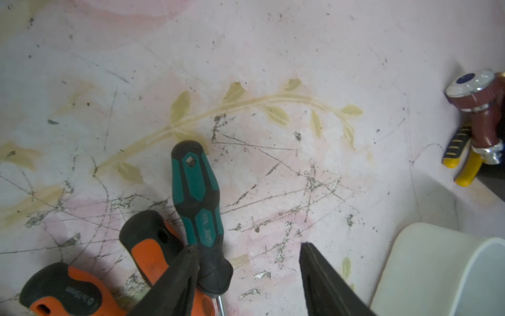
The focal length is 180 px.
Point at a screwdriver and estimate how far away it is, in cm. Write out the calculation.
Position in the image: (195, 188)
Edges: (186, 140), (213, 297)
Apparent size = sqrt((213 - 186)^2 + (297 - 140)^2) = 159 px
True size: about 11.2 cm
Depth = focal length * true size / apparent size = 180 * 11.2 / 159 = 12.7 cm
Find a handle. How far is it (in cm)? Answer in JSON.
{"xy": [62, 291], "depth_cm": 10.7}
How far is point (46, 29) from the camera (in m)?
0.11
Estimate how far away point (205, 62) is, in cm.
14.4
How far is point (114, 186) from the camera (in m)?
0.13
